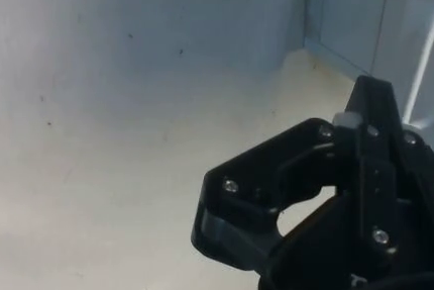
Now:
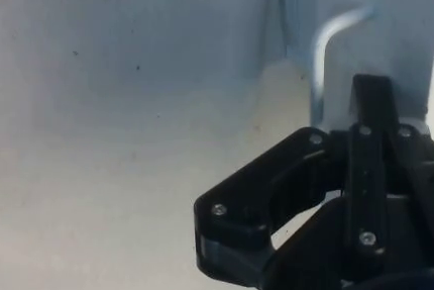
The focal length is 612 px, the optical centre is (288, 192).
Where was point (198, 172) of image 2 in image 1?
[217, 154]
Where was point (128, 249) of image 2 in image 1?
[148, 226]
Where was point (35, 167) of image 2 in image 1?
[80, 144]
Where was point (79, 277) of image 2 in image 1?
[102, 253]
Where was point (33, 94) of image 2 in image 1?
[88, 74]
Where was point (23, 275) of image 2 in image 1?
[54, 250]
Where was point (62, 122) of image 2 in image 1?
[108, 102]
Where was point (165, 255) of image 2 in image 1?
[178, 233]
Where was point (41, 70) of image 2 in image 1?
[98, 51]
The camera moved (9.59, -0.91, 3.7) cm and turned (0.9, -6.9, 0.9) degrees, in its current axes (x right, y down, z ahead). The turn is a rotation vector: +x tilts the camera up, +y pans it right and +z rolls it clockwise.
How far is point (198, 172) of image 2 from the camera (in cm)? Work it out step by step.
In image 1: (217, 154)
Lens distortion: small
Without the rotation = (217, 154) rotated by (-0.9, 6.9, -0.9) degrees = (291, 164)
Shift in x = 291 − 198 = 93 px
Pixels from centre = 291 − 288 = 3 px
Depth = (focal length × move right − pixels from centre × move ahead) / shift = (612 × 9.59 − 3 × 3.7) / 93 = (5869.08 − 11.1) / 93 = 5857.98 / 93 = 63.0 cm
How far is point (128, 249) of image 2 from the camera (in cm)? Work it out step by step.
In image 1: (148, 226)
Lens distortion: small
Without the rotation = (148, 226) rotated by (-0.9, 6.9, -0.9) degrees = (224, 236)
Shift in x = 224 − 128 = 96 px
Pixels from centre = 224 − 288 = -64 px
Depth = (focal length × move right − pixels from centre × move ahead) / shift = (612 × 9.59 − (-64) × 3.7) / 96 = (5869.08 − (-236.8)) / 96 = 6105.88 / 96 = 63.6 cm
